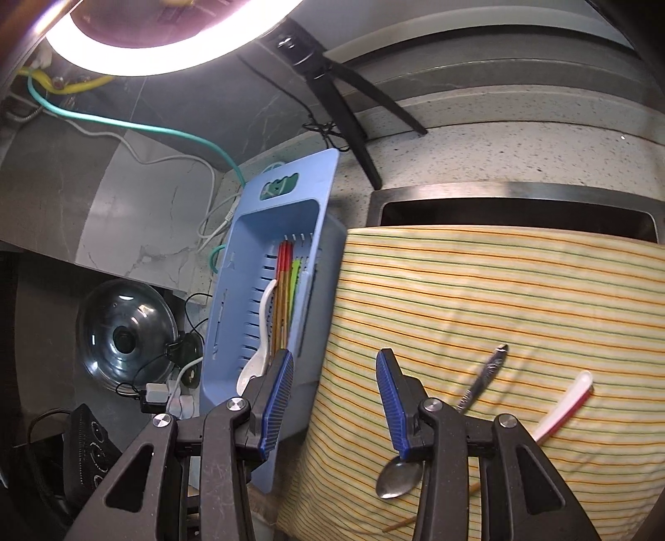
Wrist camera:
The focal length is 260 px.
Operator: Can you tell how far the speckled counter at pixel (498, 145) is from the camera? Reply in plain English.
Robot: From the viewpoint of this photo, the speckled counter at pixel (498, 145) is 215 mm away.
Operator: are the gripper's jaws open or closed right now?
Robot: the jaws are open, with a gap between them.
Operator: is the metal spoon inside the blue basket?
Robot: no, the metal spoon is on the striped cloth.
Operator: What's the range from the camera to pixel (142, 328)? Reply in plain English.
Robot: The range from the camera to pixel (142, 328) is 525 mm.
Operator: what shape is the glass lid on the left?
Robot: round
